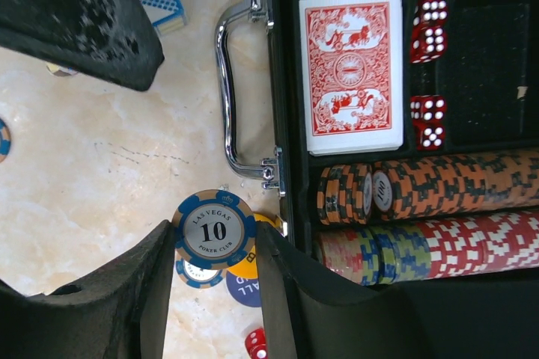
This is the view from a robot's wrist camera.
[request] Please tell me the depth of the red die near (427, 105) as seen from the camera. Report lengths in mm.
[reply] 208
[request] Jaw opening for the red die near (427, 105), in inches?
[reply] 0.8
